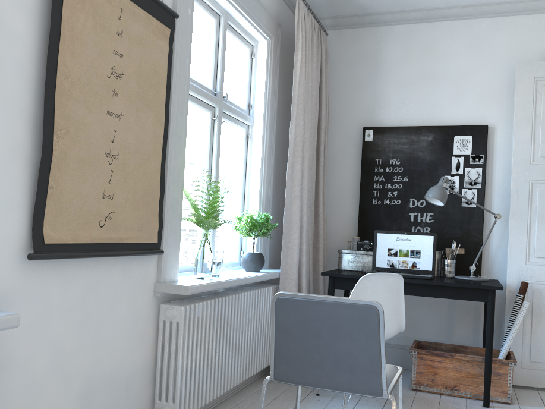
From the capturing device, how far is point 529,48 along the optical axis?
3946mm

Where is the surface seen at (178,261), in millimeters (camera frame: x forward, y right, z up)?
(2644, -473, -285)

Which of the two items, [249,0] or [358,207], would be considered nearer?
[249,0]

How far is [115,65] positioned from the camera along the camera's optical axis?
2106mm

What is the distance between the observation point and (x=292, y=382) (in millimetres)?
2025

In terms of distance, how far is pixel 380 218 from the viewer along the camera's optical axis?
419 centimetres

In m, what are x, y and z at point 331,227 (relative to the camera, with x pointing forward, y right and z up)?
(4.39, 0.49, -0.20)

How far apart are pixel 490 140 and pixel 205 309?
2.61 meters

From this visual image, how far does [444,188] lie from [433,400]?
1404 millimetres

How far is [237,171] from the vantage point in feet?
11.9

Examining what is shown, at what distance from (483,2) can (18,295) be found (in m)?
3.76

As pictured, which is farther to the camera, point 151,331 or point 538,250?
point 538,250

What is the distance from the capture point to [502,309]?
388 cm

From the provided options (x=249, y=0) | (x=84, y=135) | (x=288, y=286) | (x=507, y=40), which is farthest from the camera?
(x=507, y=40)

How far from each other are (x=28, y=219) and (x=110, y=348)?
2.31 feet

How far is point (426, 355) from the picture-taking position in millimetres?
3481

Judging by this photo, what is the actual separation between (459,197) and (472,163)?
273 millimetres

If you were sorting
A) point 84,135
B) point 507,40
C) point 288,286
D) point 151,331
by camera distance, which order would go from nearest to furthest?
point 84,135
point 151,331
point 288,286
point 507,40

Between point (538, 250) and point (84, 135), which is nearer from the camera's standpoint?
point (84, 135)

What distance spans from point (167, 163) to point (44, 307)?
920 millimetres

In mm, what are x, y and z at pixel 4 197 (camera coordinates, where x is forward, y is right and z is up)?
(1678, -843, 23)

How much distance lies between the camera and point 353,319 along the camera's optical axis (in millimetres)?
1888

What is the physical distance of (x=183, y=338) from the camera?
249 cm
